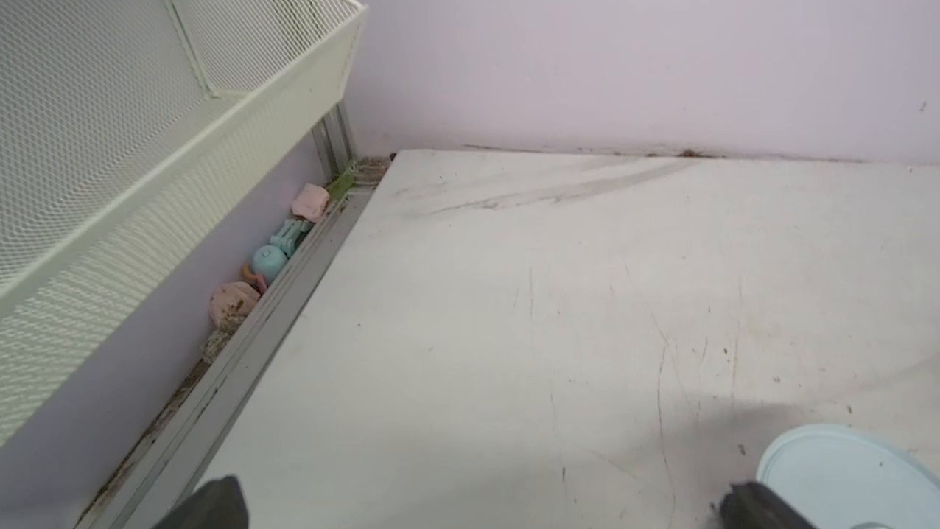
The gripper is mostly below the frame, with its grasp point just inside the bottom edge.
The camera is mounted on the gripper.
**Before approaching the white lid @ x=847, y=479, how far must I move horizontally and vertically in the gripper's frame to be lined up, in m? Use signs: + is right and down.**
[0.140, 0.081]

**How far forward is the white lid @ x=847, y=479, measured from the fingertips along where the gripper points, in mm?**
69

